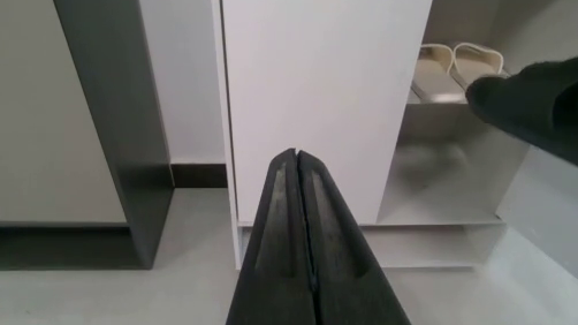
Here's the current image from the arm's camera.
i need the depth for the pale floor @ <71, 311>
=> about 0.613 m
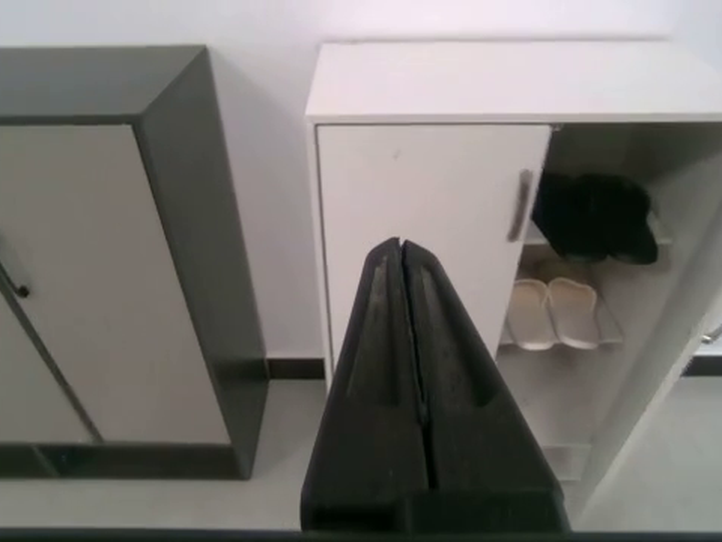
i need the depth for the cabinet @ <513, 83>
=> about 0.533 m
